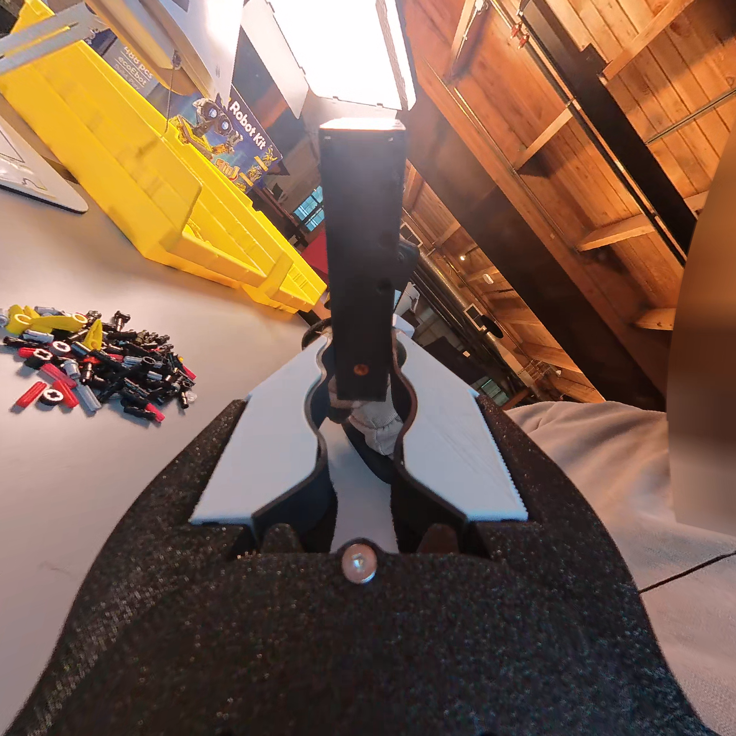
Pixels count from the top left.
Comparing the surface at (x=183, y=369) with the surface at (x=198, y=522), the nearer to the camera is the surface at (x=198, y=522).
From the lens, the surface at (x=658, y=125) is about 241.3 cm away.
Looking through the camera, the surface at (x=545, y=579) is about 5.4 cm away.
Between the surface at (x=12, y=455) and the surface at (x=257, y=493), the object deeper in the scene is the surface at (x=12, y=455).
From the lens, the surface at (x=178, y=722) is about 3.7 cm away.
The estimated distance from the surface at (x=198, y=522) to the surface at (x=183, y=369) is 21.6 cm.
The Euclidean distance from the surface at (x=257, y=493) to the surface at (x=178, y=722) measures 3.4 cm.
